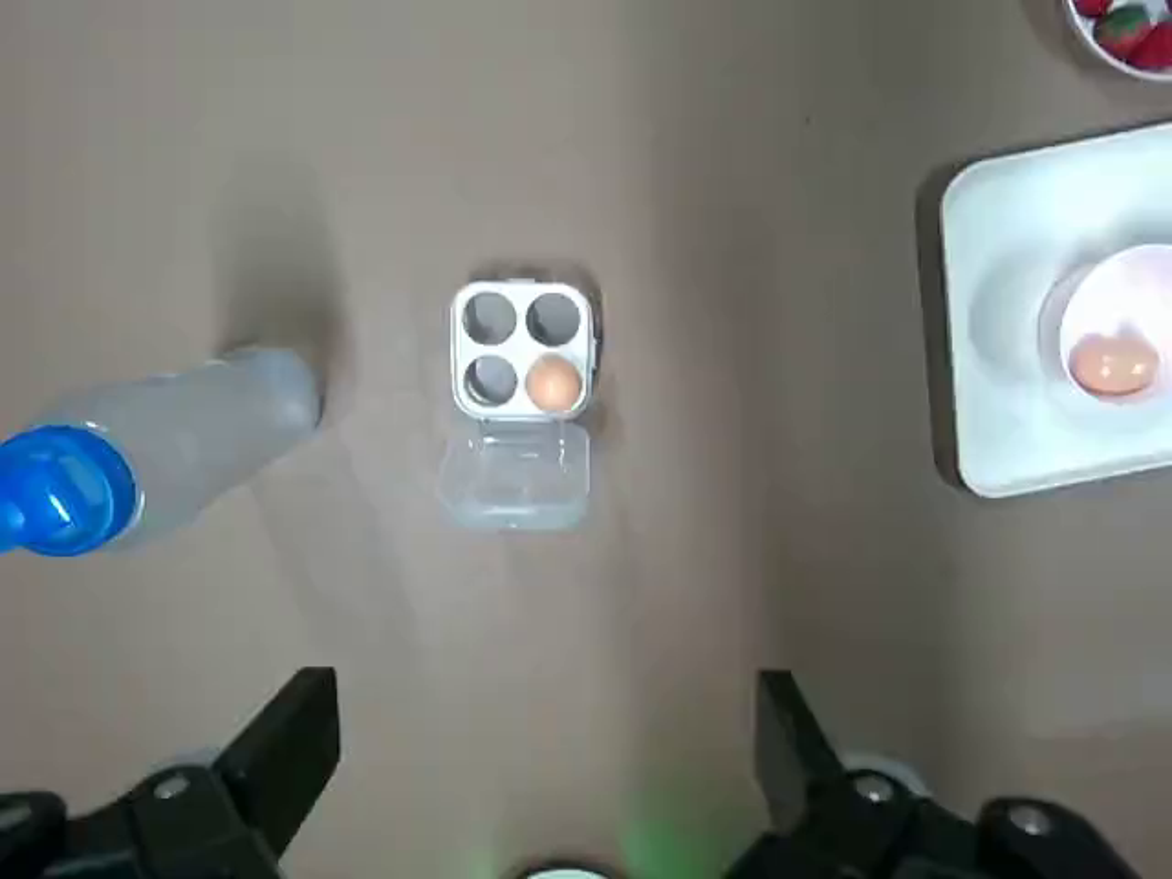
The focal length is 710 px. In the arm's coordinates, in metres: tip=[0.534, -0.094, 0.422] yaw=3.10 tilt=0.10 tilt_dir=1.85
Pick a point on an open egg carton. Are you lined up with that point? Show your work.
Open egg carton: pixel (520, 350)
Spot straight below the gripper: (569, 403)
Offset right in the picture ≈ -0.036 m
Offset up in the picture ≈ 0.038 m
Picture right, in the arm's axes = (cos(yaw), sin(yaw)) = (cos(3.10), sin(3.10)) = (-0.999, 0.042)
Picture up, in the arm's axes = (-sin(yaw), cos(yaw)) = (-0.042, -0.999)
Move = offset right × picture right + offset up × picture up = -0.036 × (-0.999, 0.042) + 0.038 × (-0.042, -0.999) = (0.034, -0.039) m
Target = tip + move = (0.534, -0.094) + (0.034, -0.039) = (0.568, -0.133) m
Distance to move = √(0.034² + (-0.039)²) = 0.052 m
Lined up (within 0.02 m)? 0.052 ≥ 0.02, so no
